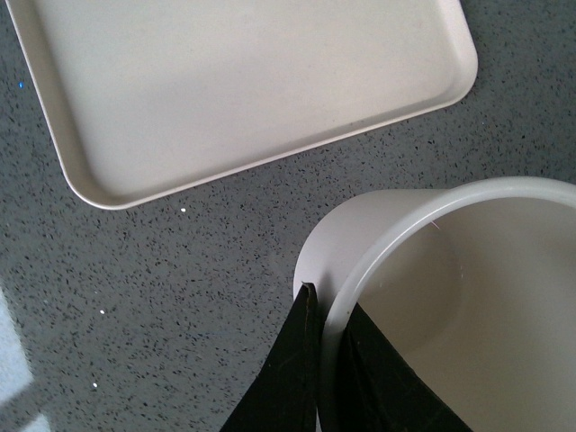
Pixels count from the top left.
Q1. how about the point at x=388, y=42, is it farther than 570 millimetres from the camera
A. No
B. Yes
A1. A

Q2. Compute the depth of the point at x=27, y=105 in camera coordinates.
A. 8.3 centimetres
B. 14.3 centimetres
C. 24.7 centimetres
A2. C

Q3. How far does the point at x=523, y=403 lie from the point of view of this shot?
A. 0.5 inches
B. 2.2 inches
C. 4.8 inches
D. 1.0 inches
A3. C

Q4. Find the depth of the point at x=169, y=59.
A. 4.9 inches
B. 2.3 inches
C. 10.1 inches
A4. C

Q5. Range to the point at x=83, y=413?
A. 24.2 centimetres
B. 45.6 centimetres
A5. A

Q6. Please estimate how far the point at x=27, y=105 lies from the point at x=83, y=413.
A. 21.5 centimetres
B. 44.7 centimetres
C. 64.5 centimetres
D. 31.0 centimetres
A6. A

